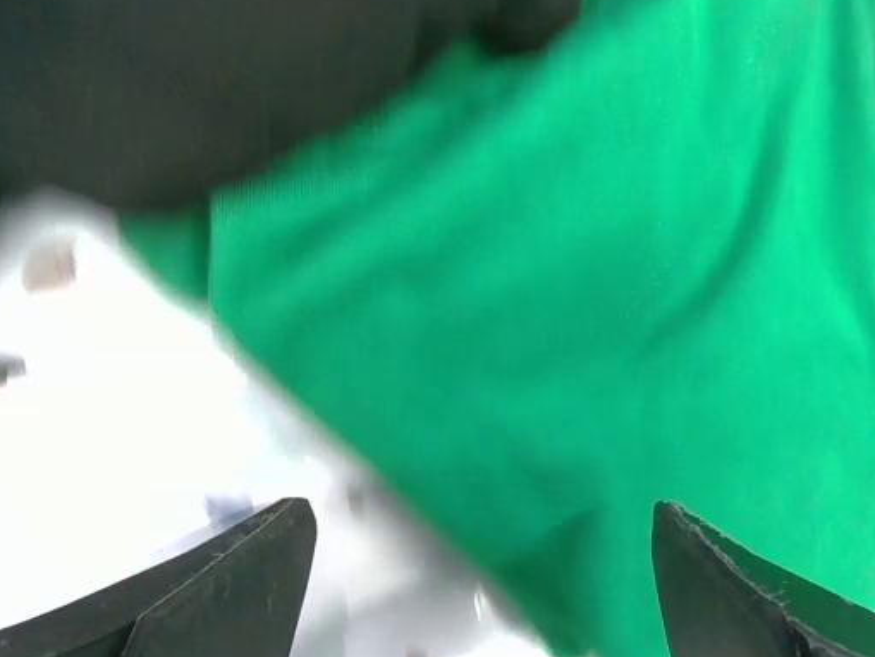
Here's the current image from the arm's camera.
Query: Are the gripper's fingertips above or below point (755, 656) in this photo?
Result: above
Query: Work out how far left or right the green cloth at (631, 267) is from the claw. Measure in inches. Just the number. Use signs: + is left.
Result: -1.5
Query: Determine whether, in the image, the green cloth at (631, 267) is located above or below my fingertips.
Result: above
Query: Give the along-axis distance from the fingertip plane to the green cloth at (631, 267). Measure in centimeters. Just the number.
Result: 6.6
